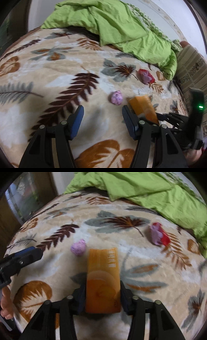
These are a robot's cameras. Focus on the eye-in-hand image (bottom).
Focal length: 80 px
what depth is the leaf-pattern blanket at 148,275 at 12.6 centimeters
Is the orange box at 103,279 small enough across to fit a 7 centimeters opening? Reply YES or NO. YES
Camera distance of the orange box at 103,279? 10.2 centimeters
